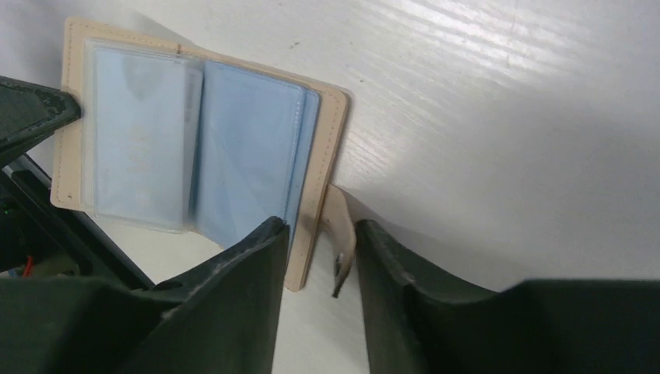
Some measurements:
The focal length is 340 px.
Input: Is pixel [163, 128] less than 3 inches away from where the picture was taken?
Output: no
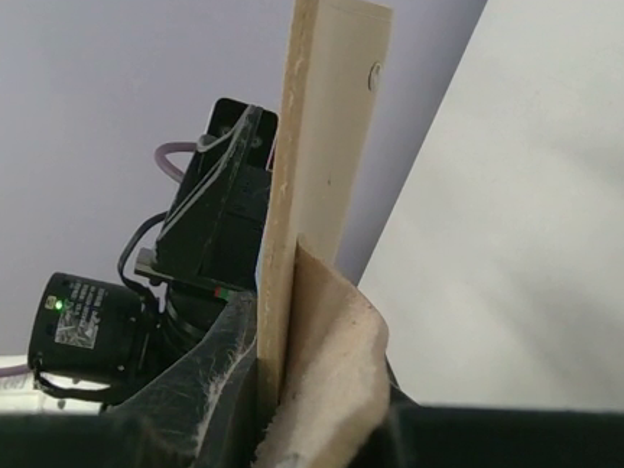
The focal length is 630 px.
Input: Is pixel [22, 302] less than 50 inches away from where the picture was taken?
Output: yes
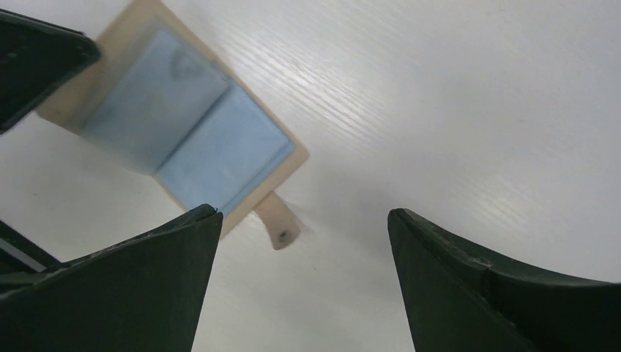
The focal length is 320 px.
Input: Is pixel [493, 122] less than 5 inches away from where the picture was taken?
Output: no
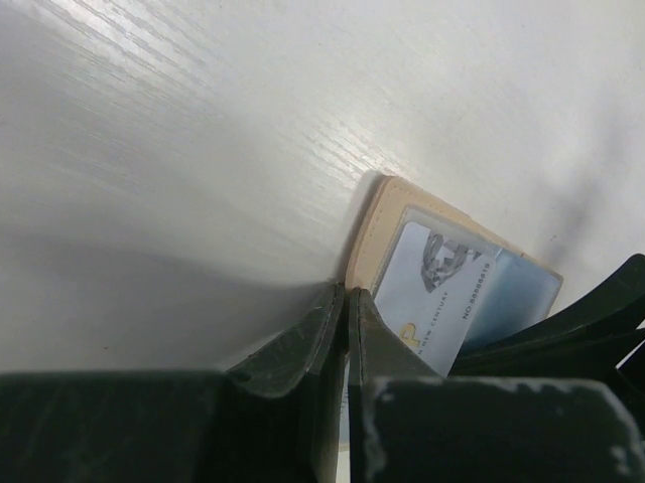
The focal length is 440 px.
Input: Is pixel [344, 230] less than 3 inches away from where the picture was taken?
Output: no
